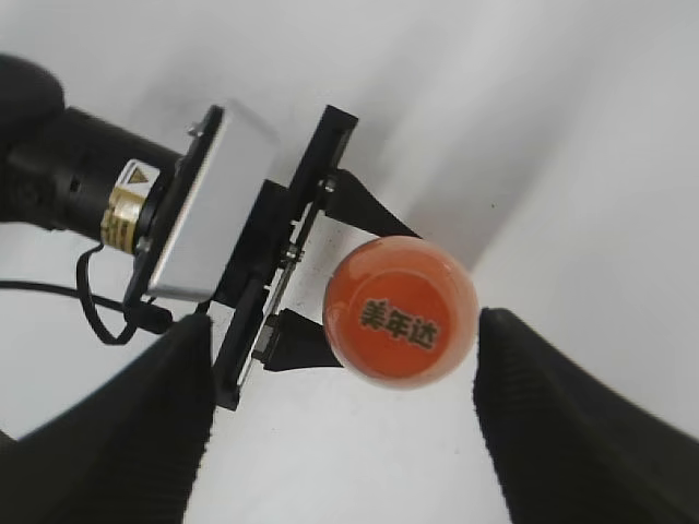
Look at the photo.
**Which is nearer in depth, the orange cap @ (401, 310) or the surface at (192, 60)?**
The nearer one is the orange cap @ (401, 310).

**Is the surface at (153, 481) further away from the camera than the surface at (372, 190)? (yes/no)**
No

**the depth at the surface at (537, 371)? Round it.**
It's 0.09 m away.

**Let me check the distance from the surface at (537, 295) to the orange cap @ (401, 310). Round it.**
Looks like 0.25 m.

